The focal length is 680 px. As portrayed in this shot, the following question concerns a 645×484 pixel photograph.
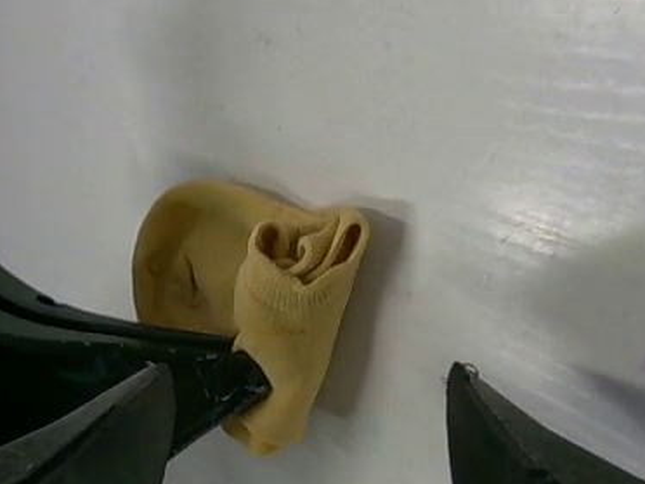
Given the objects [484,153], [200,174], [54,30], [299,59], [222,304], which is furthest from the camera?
[54,30]

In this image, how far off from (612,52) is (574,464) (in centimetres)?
8.8

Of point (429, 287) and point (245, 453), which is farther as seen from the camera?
point (245, 453)

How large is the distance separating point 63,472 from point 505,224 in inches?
4.54

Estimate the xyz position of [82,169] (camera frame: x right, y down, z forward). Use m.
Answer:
(-0.127, -0.038, 0.367)

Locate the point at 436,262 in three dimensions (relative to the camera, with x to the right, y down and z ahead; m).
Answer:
(0.031, 0.006, 0.184)

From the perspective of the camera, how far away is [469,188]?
0.172 meters

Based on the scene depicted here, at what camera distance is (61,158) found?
39.0 cm

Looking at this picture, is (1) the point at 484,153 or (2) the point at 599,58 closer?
(2) the point at 599,58

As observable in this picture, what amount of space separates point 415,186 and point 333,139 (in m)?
0.035

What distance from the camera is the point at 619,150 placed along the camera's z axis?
0.141 meters

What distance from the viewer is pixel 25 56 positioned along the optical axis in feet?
1.340

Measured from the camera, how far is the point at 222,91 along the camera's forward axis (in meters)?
0.251

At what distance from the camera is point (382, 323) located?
0.204 metres

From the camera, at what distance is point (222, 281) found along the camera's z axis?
0.785ft

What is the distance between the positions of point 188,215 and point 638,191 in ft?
0.509

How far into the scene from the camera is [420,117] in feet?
0.595

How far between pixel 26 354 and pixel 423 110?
139 millimetres

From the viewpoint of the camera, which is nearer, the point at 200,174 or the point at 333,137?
the point at 333,137

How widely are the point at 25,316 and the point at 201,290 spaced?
2.37 inches

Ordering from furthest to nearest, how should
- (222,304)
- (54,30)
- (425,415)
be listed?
(54,30)
(222,304)
(425,415)

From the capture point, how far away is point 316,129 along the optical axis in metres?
0.214

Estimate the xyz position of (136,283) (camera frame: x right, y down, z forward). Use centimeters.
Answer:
(-7.1, 1.6, 26.0)
